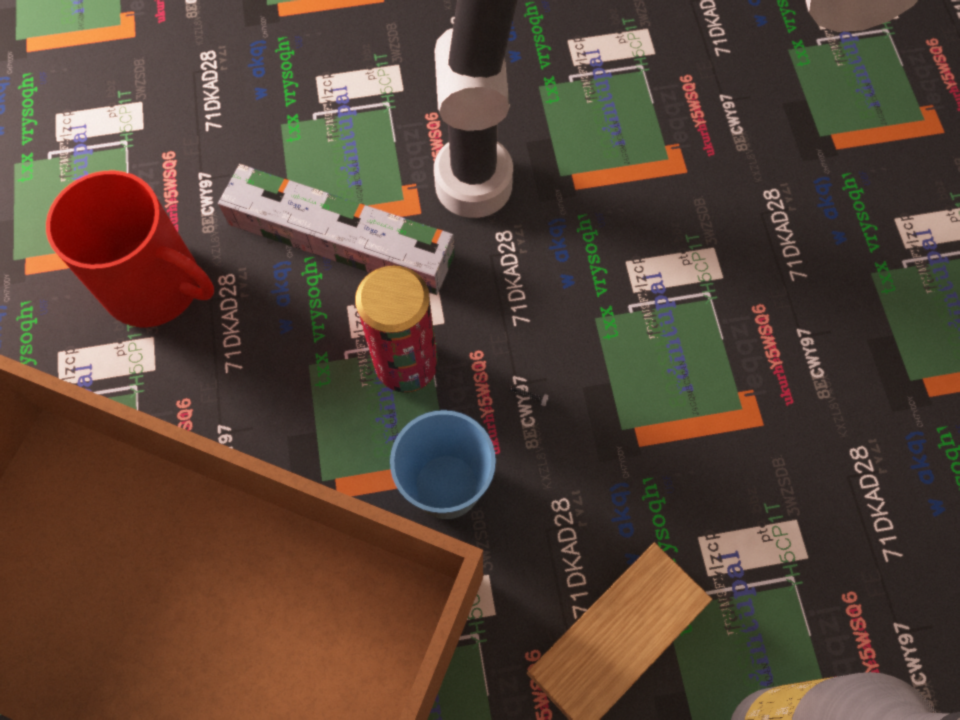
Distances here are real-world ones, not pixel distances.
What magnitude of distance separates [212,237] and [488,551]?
0.37 m

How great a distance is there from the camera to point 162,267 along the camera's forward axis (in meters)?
0.75

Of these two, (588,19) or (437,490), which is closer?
(437,490)

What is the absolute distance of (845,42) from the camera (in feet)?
3.02

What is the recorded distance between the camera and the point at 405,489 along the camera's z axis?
2.269 ft

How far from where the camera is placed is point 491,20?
0.63m

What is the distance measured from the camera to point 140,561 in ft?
2.40

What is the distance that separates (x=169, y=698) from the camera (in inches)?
27.33

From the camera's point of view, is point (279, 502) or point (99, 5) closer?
point (279, 502)

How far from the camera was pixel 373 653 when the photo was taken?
0.70m

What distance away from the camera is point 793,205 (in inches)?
33.51

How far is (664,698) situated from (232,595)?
1.102 ft

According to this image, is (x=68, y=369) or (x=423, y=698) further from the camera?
(x=68, y=369)

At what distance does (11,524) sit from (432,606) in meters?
0.34

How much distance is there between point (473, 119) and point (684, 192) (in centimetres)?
23.8

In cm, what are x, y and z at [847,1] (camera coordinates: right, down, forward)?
(16.7, -16.2, 42.5)

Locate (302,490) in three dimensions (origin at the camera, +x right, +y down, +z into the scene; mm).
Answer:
(-120, 88, 633)
